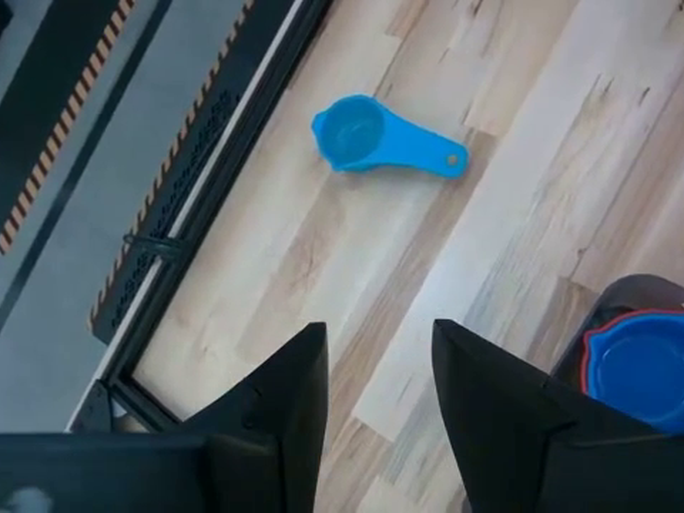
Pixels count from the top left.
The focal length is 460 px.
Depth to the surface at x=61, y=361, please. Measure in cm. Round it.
162 centimetres.

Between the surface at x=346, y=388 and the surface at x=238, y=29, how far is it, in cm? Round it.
153 centimetres.

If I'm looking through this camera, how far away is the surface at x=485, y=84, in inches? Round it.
16 inches.

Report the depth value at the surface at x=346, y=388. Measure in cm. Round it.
40 centimetres.

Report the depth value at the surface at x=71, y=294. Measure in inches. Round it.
66 inches.

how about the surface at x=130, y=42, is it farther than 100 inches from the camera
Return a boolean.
False

